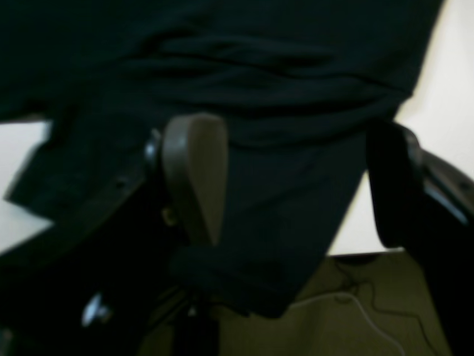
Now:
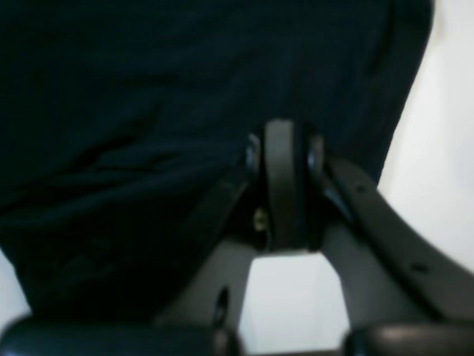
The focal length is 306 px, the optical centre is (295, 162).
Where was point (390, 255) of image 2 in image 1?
on the gripper
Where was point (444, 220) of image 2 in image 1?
[470, 130]
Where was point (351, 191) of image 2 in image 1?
on the gripper
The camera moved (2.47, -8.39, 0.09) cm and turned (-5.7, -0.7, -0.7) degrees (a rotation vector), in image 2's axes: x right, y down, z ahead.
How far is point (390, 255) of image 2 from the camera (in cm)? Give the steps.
In image 1: it moves with the camera, so can't triangulate
Estimated depth ≈ 6.1 cm
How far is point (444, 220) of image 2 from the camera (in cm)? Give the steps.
In image 1: (470, 130)
Lens distortion: small
Without the rotation = (470, 130) rotated by (5.7, 0.7, 0.7) degrees = (478, 101)
Disparity in y = 101 - 220 = -119 px
Pixels from centre = 101 - 162 = -61 px
Depth = (focal length × move down - pixels from centre × move ahead) / disparity = (306 × (-8.39) - (-61) × 0.09) / (-119) = (-2567.34 - (-5.49)) / (-119) = -2561.85 / (-119) = 21.5 cm
